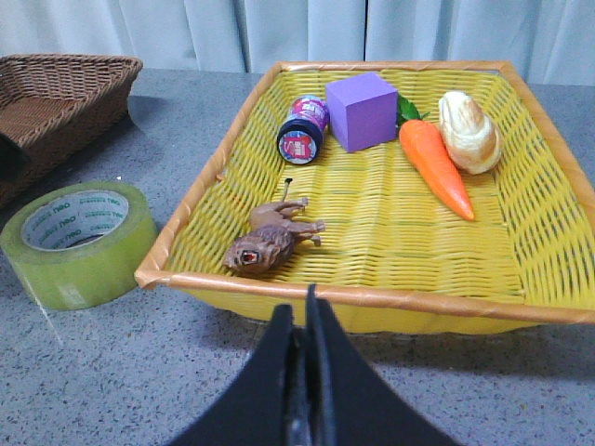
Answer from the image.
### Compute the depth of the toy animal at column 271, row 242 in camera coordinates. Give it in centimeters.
Close to 33.9 centimeters.

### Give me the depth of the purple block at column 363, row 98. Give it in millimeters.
Roughly 477 millimeters.

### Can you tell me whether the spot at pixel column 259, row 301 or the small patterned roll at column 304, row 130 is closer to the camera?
That would be the spot at pixel column 259, row 301.

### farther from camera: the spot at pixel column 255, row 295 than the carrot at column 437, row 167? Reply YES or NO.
NO

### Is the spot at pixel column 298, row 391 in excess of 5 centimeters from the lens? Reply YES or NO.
YES

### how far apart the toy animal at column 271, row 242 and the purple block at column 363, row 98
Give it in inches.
About 8.5 inches apart.

